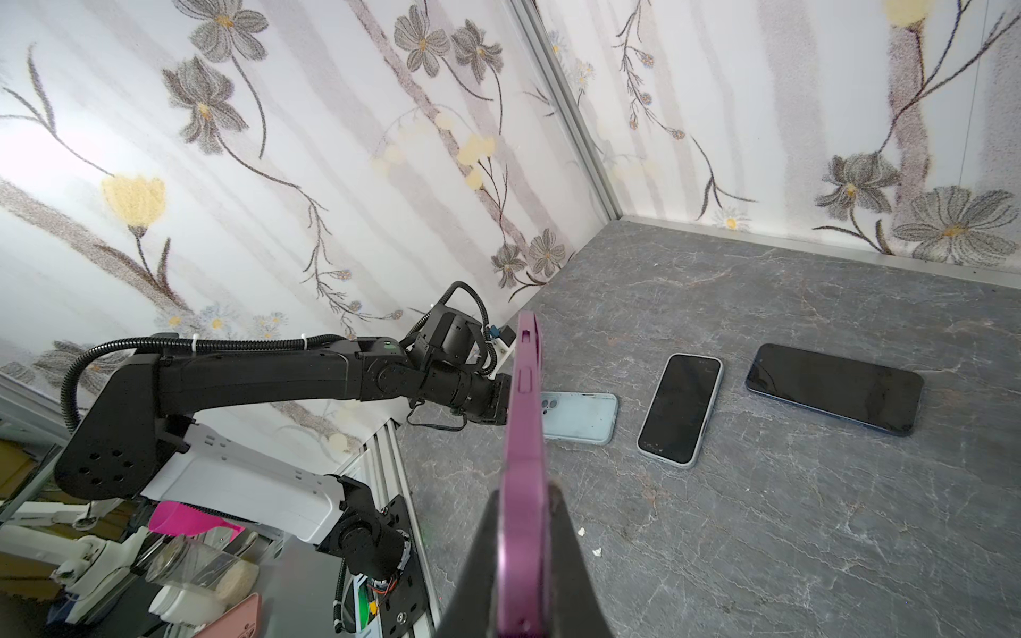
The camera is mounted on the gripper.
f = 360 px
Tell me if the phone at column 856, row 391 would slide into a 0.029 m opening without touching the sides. no
